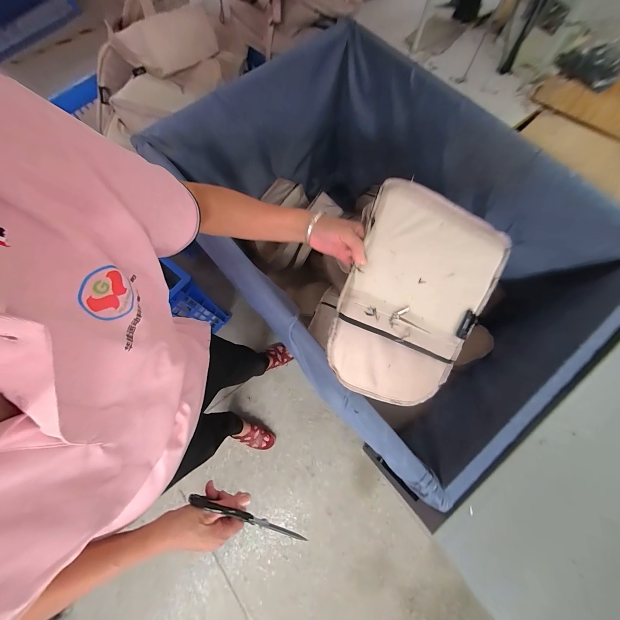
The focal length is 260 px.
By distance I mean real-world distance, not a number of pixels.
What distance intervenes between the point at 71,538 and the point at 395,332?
441mm

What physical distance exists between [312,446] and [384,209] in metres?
1.06

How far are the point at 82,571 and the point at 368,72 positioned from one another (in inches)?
54.07

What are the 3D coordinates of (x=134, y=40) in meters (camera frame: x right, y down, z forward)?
(-0.549, -0.846, 0.817)

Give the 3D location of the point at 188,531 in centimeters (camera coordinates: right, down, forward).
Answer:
(-16.5, 30.1, 35.4)

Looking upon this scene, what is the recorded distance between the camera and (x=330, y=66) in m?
0.98

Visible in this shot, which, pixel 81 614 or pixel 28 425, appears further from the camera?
pixel 81 614

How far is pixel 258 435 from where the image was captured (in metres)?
1.14

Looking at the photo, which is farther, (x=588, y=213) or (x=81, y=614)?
(x=81, y=614)

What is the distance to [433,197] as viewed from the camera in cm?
46.2

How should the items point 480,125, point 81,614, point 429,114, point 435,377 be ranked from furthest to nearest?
point 81,614 > point 429,114 > point 480,125 > point 435,377

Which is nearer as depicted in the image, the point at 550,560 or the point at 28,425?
the point at 28,425

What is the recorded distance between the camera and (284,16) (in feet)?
3.13

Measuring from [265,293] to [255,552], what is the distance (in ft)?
3.49

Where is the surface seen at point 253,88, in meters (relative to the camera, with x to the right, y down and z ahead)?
(-0.188, -0.742, 0.873)

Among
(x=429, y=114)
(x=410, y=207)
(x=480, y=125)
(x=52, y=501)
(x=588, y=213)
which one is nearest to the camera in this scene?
(x=52, y=501)

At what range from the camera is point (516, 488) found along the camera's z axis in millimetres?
534

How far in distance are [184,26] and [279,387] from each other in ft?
4.49

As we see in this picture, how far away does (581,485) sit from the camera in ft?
1.65

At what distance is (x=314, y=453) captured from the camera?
1144 mm

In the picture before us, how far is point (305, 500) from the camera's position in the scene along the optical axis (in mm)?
1091

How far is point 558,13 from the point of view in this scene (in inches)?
28.91

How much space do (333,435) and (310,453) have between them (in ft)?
0.42
